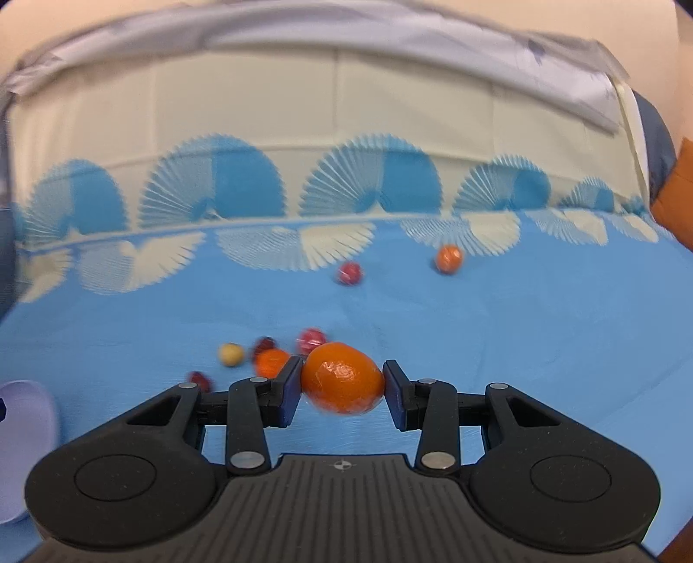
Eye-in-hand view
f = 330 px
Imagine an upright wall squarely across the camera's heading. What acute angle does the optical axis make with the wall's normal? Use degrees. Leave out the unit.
37
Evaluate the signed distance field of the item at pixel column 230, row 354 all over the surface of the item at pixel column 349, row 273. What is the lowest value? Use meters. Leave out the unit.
0.17
